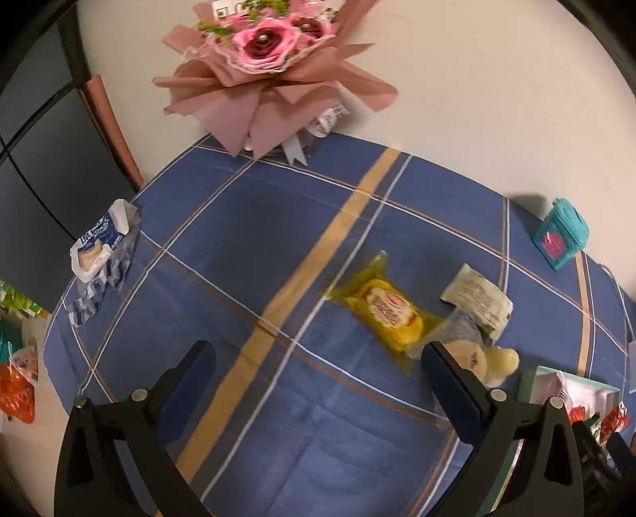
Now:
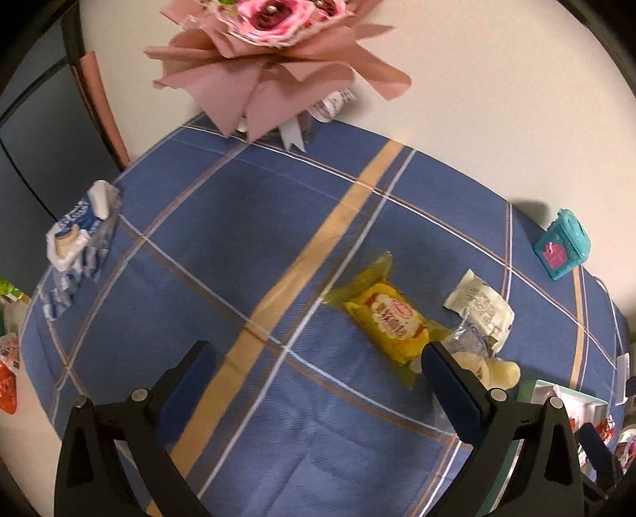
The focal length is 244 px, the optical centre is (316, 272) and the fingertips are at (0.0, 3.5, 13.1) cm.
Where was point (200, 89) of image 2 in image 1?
[206, 114]
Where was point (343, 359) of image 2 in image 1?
[346, 349]
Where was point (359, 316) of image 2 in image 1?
[359, 310]
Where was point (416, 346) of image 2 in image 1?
[410, 334]
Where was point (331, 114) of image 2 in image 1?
[327, 129]
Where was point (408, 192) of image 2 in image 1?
[405, 195]
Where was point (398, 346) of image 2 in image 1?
[393, 335]
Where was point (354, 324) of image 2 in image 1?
[356, 317]
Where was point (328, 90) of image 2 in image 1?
[322, 108]
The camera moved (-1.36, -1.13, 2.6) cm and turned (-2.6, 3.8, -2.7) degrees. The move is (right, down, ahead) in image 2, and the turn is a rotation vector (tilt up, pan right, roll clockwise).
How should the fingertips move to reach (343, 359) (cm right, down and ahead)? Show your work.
Match in image 1: (346, 349)
Lens distortion: small
With the camera's turn undone = (346, 349) rotated by (2.6, -3.8, 2.7) degrees = (326, 338)
Disparity in y = 338 − 359 = -21 px
Pixels from centre = 338 − 272 = 66 px
Depth = (focal length × move down − pixels from centre × move ahead) / disparity = (244 × (-1.13) − 66 × 2.6) / (-21) = (-275.72 − 171.6) / (-21) = -447.32 / (-21) = 21.3 cm
Right of the camera ≈ 2.4 cm
Down from the camera ≈ 7.9 cm
From the fingertips = (right, down, depth) − fingertips = (2.4, 7.9, 21.3) − (0.0, 3.5, 13.1) = (2.4, 4.4, 8.2) cm
Between the fingers? no
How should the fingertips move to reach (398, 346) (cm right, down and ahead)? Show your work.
Match in image 1: (393, 335)
Lens distortion: small
With the camera's turn undone = (393, 335) rotated by (2.6, -3.8, 2.7) degrees = (372, 325)
Disparity in x = 372 − 398 = -26 px
Pixels from centre = 372 − 316 = 56 px
Depth = (focal length × move right − pixels from centre × move ahead) / disparity = (244 × (-1.36) − 56 × 2.6) / (-26) = (-331.84 − 145.6) / (-26) = -477.44 / (-26) = 18.4 cm
Right of the camera ≈ 6.6 cm
Down from the camera ≈ 6.0 cm
From the fingertips = (right, down, depth) − fingertips = (6.6, 6.0, 18.4) − (0.0, 3.5, 13.1) = (6.6, 2.5, 5.3) cm
Between the fingers? no
